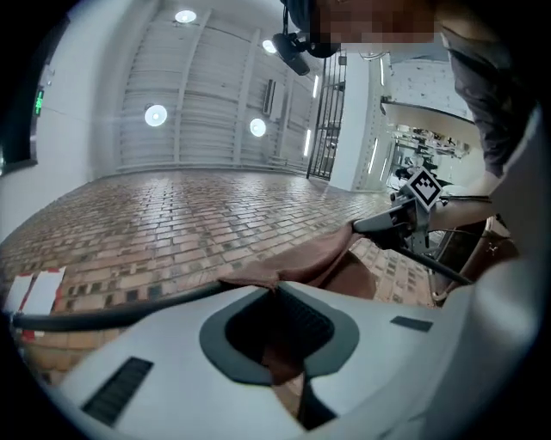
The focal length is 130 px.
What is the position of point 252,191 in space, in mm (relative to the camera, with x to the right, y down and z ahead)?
(-255, -285, 1453)

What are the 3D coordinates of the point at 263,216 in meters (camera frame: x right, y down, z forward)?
(-0.079, 0.006, 0.845)

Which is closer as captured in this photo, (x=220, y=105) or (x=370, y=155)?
(x=220, y=105)

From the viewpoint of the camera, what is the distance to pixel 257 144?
4.619m

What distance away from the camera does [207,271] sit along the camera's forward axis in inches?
14.94

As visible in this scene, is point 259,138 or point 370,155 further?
point 259,138

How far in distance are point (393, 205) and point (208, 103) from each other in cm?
495.8

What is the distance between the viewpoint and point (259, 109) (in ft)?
13.206

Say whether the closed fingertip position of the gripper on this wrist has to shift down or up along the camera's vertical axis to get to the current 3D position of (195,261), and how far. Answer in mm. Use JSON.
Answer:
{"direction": "down", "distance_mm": 110}

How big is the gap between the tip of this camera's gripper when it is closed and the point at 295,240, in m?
0.551

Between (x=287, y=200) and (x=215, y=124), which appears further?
(x=215, y=124)

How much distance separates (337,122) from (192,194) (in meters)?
4.455

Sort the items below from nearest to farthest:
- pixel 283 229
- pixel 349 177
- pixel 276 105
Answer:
pixel 283 229 → pixel 349 177 → pixel 276 105

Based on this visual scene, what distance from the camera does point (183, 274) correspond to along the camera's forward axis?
347mm

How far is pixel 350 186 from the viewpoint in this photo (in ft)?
10.061

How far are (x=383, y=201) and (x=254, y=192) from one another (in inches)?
132.60

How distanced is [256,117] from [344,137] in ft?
10.595

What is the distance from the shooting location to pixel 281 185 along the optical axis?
6.961 feet

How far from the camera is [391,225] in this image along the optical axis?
18.9 cm

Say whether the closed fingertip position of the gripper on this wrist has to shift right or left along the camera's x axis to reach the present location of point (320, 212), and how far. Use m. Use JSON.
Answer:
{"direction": "right", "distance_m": 0.394}

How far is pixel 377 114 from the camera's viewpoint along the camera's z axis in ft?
12.011

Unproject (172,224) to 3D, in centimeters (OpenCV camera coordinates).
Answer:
(-54.0, 4.6, 58.2)

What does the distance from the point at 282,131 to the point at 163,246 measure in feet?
19.154

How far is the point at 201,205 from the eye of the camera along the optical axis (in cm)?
86.2

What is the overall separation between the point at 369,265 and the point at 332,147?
13.501 feet

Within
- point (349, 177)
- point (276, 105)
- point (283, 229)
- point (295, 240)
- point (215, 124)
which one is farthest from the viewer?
point (276, 105)

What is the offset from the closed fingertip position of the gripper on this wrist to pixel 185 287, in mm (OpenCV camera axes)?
(-271, 157, 199)
